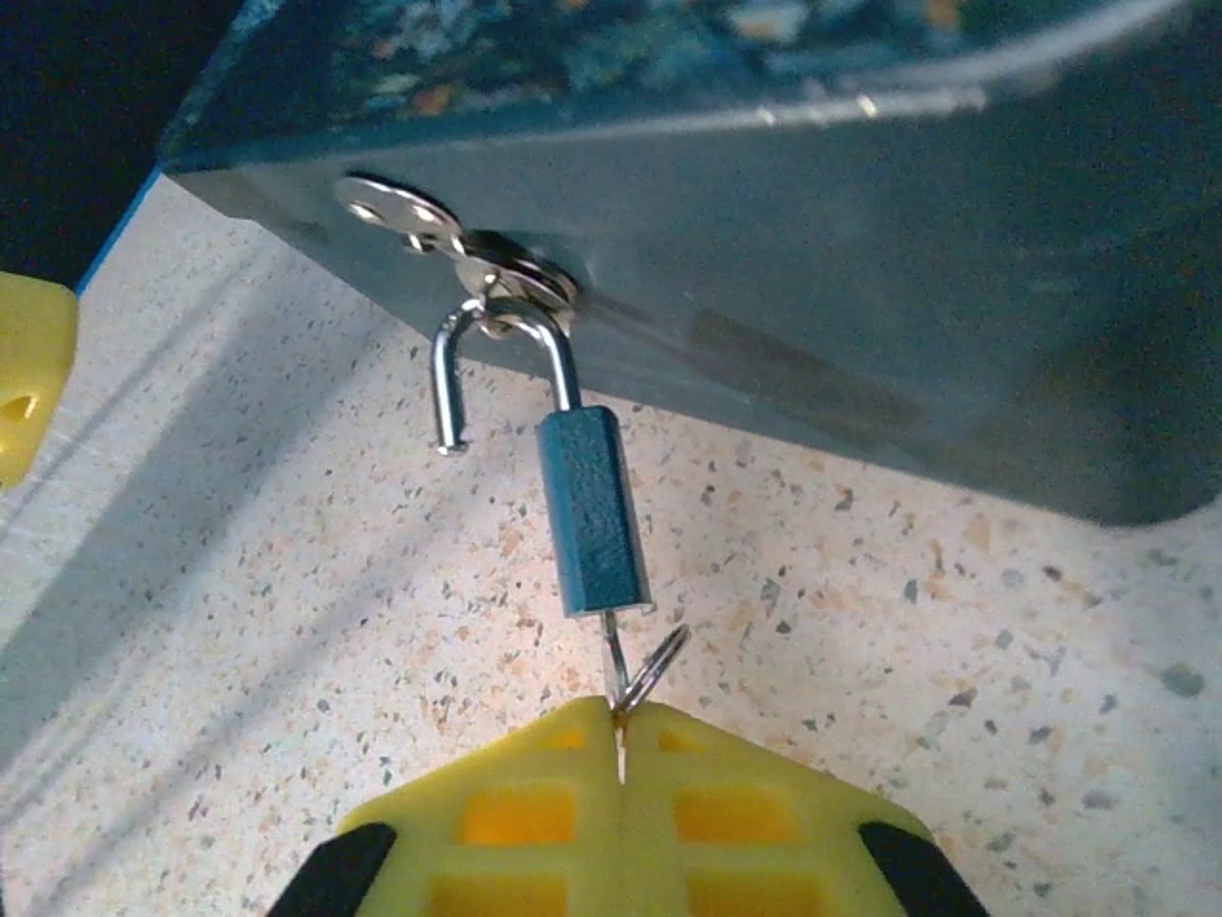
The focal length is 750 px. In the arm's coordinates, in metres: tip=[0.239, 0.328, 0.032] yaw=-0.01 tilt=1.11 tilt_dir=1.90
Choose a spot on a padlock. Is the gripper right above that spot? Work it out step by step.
Padlock: pixel (592, 514)
Spot straight below the gripper: (711, 769)
Offset right in the picture ≈ 0.007 m (as if seen from straight overhead; perspective puts the point's pixel left of the landing spot)
Offset up in the picture ≈ 0.023 m
Picture right, in the arm's axes = (cos(yaw), sin(yaw)) = (cos(-0.01), sin(-0.01)) = (1.000, -0.010)
Picture up, in the arm's axes = (-sin(yaw), cos(yaw)) = (0.010, 1.000)
Move = offset right × picture right + offset up × picture up = 0.007 × (1.000, -0.010) + 0.023 × (0.010, 1.000) = (0.007, 0.023) m
Target = tip + move = (0.239, 0.328) + (0.007, 0.023) = (0.246, 0.351) m
Distance to move = √(0.007² + 0.023²) = 0.024 m
Lined up (within 0.02 m)? 0.024 ≥ 0.02, so no
